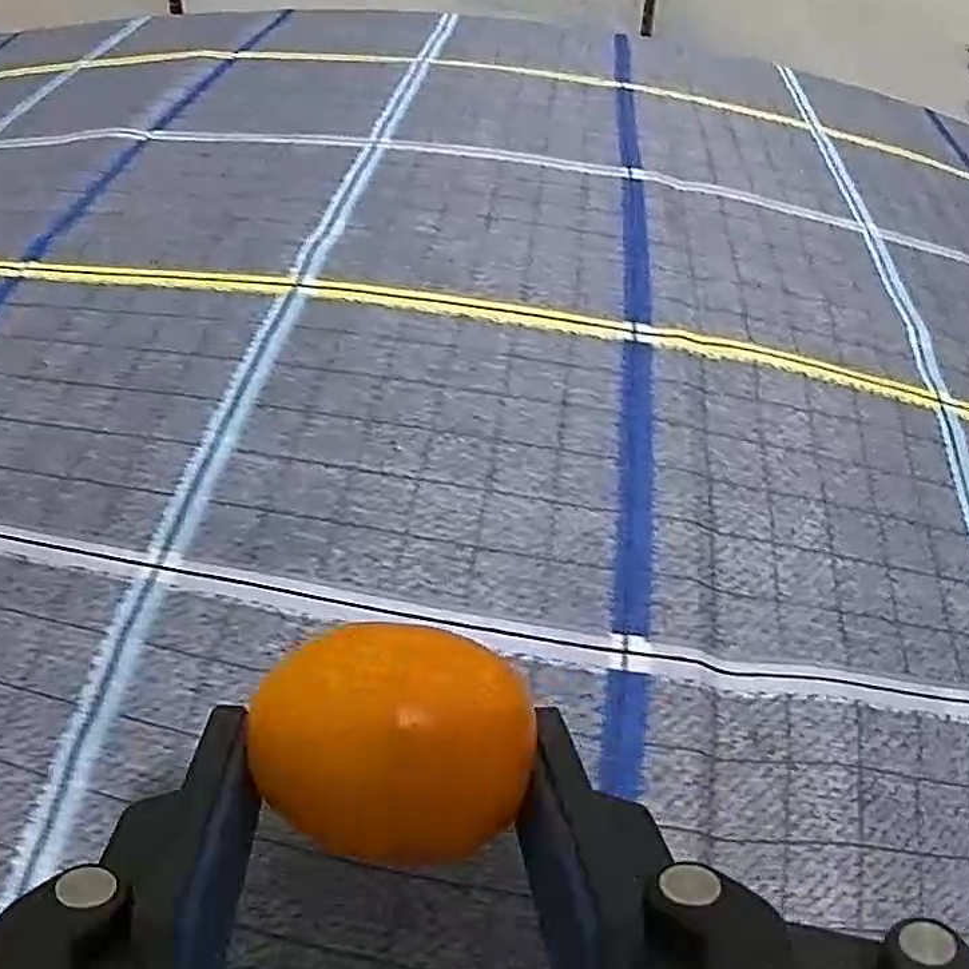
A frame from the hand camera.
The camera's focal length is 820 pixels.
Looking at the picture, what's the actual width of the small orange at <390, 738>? about 3.7 cm
